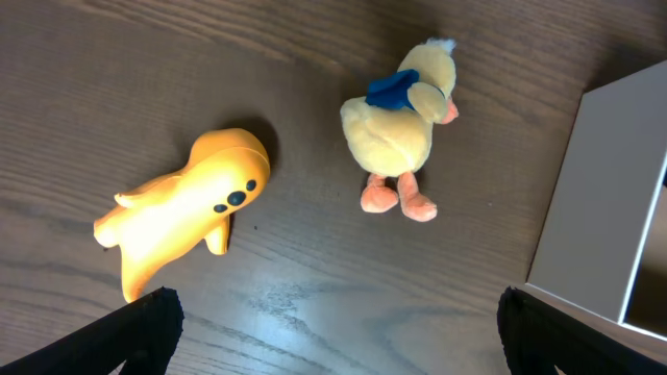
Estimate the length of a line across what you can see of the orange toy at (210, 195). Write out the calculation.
Actual span ≈ 12.9 cm
Edge pixels: (122, 257), (267, 156)
Apparent span = sqrt((267 - 122)^2 + (257 - 156)^2) = 177 px
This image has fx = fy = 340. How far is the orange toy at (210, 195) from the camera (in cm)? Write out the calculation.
Depth = focal length * actual span / apparent span = 340 * 12.9 / 177 = 24.8 cm
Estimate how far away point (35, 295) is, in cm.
30.1
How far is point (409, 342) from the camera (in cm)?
30.6
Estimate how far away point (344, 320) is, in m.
0.306
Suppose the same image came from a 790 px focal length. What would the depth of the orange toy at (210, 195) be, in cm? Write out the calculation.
Depth = focal length * actual span / apparent span = 790 * 12.9 / 177 = 57.6 cm
